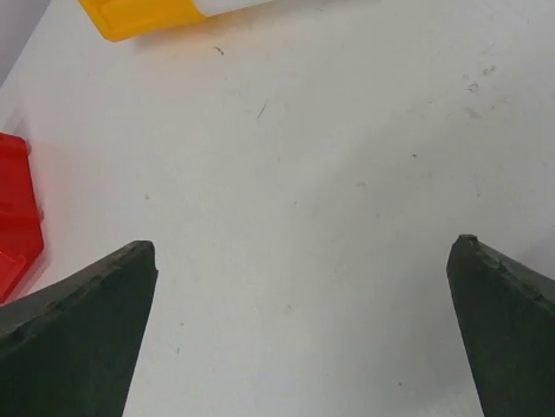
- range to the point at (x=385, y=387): 23.2 centimetres
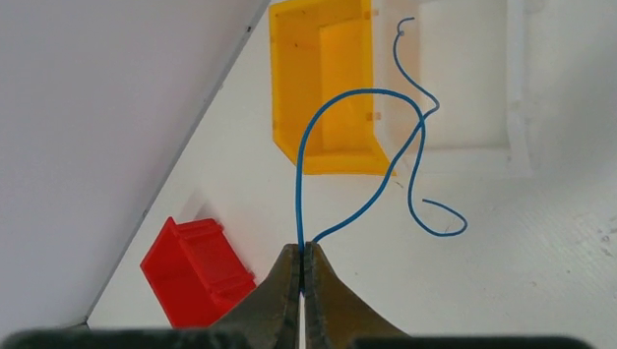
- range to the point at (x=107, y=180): 65.5 centimetres
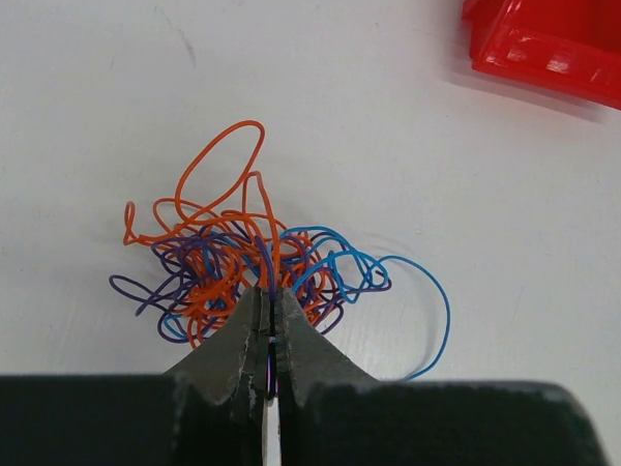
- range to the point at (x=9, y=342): 22.0 centimetres
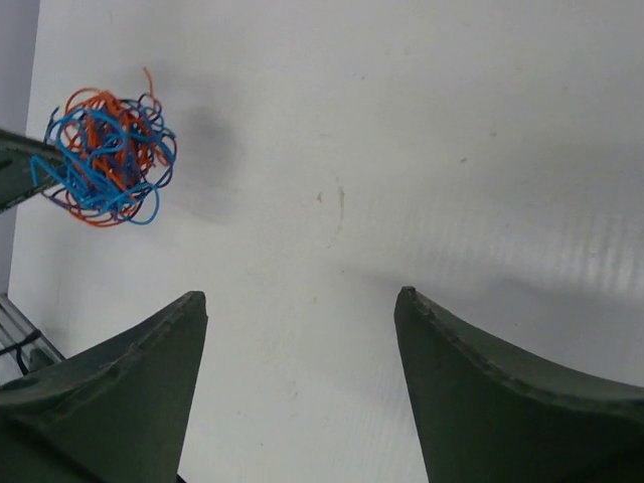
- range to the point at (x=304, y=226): 26.4 centimetres
